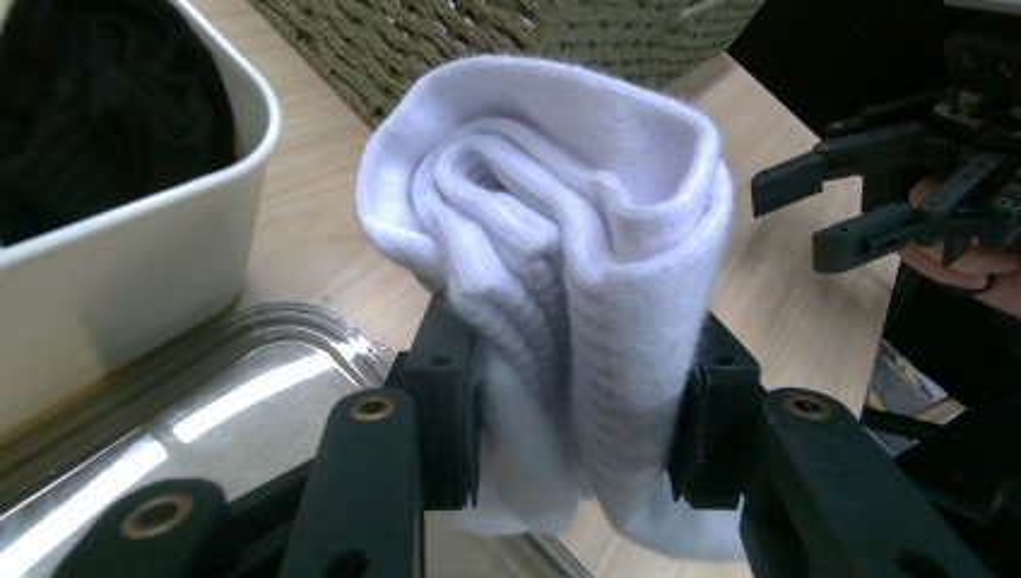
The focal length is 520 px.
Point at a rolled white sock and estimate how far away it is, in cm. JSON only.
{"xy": [567, 205], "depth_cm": 7.5}
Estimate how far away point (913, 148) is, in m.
0.261
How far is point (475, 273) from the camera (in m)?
0.078
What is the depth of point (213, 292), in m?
0.157
